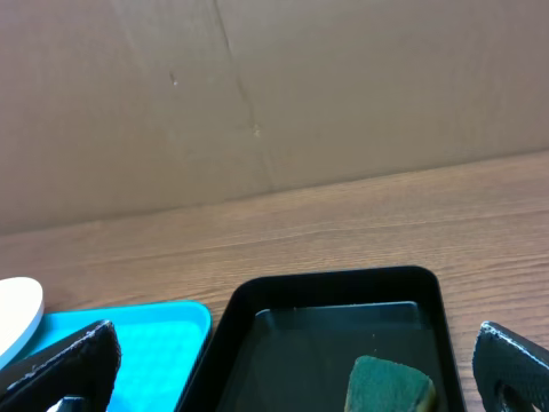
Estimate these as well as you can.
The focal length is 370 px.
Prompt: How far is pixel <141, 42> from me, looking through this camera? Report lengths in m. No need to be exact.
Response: 0.58 meters

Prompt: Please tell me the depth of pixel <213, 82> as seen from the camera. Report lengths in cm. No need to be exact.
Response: 58 centimeters

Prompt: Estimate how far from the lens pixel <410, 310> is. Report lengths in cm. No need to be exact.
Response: 33 centimeters

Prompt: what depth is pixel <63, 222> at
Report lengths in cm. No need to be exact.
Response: 79 centimeters

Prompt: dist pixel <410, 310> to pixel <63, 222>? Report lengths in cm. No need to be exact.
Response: 72 centimeters

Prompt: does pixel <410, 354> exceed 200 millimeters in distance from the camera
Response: Yes

